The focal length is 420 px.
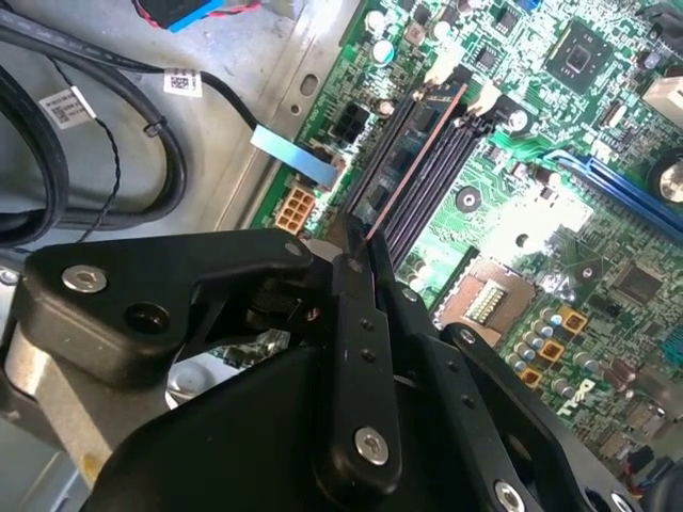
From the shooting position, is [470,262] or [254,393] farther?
[470,262]

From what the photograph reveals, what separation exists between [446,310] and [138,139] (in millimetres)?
161

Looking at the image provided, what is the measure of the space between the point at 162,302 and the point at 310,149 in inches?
4.46

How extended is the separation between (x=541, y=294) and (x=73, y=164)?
0.740ft

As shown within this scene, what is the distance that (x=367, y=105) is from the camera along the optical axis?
6.72 inches

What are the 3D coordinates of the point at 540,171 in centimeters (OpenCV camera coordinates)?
(8.9, -3.7, 18.6)

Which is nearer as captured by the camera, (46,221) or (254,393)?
(254,393)

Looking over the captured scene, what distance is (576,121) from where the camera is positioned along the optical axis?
0.599 feet

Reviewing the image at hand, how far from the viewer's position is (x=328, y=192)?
17.6 cm

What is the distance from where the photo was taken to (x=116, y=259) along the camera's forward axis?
7.6 cm

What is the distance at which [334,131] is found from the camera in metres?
0.171

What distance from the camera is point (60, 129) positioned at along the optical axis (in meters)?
0.175

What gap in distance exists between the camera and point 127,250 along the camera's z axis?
80 millimetres

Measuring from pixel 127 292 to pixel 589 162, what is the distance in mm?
183

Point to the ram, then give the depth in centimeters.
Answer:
(411, 159), 17.6 centimeters

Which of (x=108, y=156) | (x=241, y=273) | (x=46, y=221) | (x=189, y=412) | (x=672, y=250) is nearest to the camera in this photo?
(x=189, y=412)

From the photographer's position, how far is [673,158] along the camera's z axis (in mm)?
187

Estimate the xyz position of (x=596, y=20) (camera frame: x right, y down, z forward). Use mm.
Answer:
(104, -95, 170)
